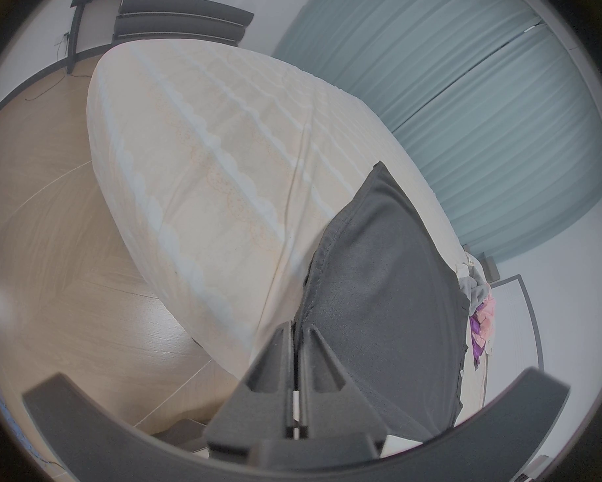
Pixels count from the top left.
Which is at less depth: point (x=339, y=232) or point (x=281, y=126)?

point (x=339, y=232)

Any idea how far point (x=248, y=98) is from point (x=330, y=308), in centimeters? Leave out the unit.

28.1

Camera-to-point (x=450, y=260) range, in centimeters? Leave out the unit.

53.1

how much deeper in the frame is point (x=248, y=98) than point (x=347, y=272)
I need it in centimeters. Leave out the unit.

3.9

